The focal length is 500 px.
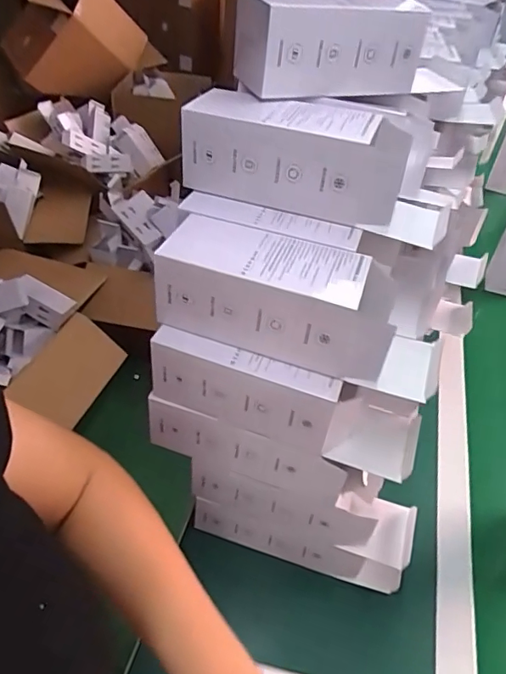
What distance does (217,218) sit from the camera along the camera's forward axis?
0.44 m

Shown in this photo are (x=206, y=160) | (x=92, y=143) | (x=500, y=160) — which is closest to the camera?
(x=206, y=160)

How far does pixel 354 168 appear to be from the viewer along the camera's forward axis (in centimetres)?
40.0

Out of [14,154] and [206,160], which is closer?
[206,160]

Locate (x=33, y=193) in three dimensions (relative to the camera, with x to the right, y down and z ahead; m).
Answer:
(-0.736, -0.483, 1.682)

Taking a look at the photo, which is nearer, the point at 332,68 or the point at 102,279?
the point at 332,68

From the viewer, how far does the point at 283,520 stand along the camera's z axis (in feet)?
1.71

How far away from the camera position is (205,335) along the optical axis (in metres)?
0.42

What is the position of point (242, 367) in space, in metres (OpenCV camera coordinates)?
(-0.009, 0.025, 0.404)

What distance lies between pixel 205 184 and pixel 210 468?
10.83 inches

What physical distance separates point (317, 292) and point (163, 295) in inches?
5.06

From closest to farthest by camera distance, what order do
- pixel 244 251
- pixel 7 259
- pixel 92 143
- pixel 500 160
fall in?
pixel 244 251, pixel 500 160, pixel 7 259, pixel 92 143

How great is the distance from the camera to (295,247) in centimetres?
40.7

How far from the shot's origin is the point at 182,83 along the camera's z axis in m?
2.46

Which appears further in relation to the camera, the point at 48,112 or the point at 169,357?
the point at 48,112

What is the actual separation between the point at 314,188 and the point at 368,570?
0.42m

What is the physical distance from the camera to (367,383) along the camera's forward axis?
1.312 feet

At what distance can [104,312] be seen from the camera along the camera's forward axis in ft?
5.19

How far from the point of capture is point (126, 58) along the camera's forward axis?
252.0cm

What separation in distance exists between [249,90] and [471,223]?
51.0 cm

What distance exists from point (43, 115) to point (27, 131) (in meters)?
0.11

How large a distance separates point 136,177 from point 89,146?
211 millimetres

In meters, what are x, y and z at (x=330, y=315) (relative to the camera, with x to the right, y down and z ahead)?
(0.057, -0.016, 0.370)
